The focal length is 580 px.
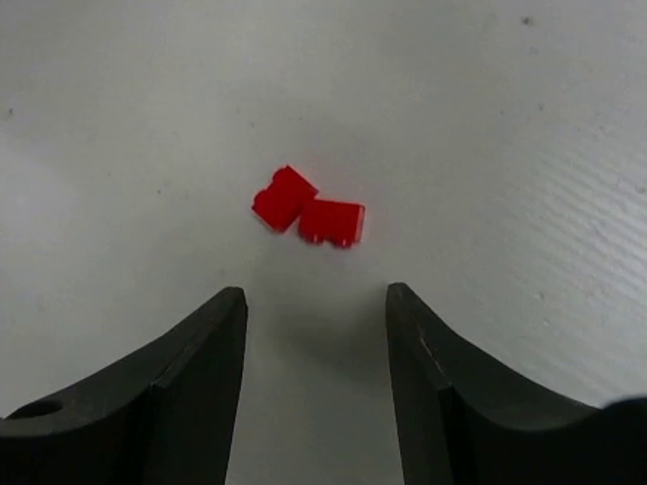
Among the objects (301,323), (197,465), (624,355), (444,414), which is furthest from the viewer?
(301,323)

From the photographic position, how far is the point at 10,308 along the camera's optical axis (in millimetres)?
182

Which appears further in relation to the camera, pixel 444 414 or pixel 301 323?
pixel 301 323

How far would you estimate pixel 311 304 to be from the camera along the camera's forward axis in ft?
0.520

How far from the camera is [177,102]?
175 millimetres

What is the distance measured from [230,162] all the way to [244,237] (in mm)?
23

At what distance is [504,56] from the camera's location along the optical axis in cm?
15.2

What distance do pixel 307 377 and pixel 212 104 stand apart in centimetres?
8.4

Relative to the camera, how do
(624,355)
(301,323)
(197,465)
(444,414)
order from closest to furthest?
(444,414), (197,465), (624,355), (301,323)

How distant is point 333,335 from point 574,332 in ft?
0.201

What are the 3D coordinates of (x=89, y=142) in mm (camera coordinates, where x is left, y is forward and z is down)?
(73, 181, -31)

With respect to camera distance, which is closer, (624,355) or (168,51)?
(624,355)

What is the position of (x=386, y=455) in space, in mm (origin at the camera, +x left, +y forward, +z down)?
(-16, 150, 55)

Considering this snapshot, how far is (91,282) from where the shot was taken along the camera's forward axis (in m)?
0.175

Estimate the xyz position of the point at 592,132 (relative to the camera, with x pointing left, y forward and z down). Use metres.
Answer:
(-0.069, 0.145, -0.028)

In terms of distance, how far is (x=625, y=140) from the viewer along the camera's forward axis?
143mm

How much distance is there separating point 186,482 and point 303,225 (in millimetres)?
78

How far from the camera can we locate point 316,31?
0.166 m

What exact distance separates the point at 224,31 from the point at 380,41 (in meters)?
0.048

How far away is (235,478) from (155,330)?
4.7cm

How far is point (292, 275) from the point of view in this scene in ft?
0.527

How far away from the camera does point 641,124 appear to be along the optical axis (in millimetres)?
142

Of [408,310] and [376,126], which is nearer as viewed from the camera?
[408,310]
